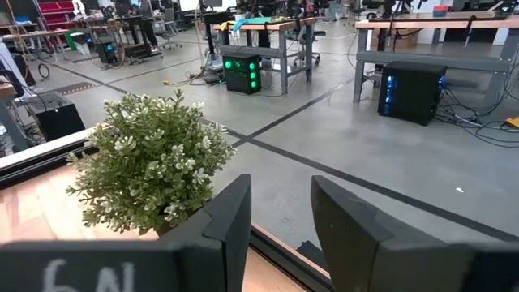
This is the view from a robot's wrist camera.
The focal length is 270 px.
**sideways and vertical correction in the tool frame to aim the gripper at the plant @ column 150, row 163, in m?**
Shift 0.122 metres to the left and 0.057 metres down.

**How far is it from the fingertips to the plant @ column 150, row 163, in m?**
I estimate 0.203 metres.

